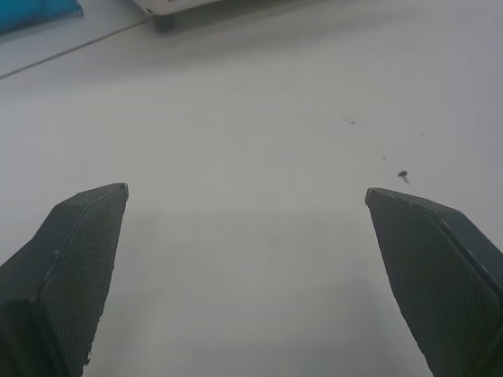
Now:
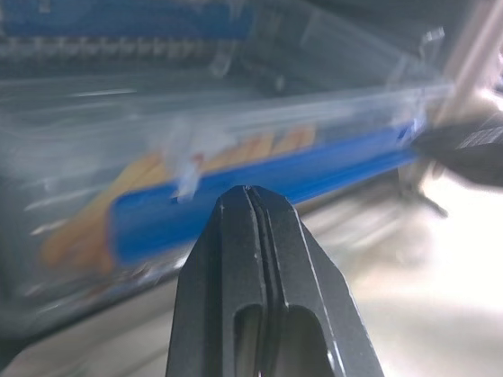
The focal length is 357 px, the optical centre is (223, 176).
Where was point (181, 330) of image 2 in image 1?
on the gripper
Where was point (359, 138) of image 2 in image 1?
out of view
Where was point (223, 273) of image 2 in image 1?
on the gripper
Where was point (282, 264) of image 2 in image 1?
moved
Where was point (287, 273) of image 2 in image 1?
moved
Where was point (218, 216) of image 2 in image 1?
on the gripper
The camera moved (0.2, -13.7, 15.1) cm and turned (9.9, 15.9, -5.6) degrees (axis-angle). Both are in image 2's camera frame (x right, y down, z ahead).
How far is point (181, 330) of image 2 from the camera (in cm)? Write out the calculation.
In image 1: it moves with the camera, so can't triangulate
Depth ≈ 5.8 cm
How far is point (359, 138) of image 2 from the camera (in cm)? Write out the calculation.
In image 1: out of view, so can't triangulate
Depth ≈ 15.0 cm
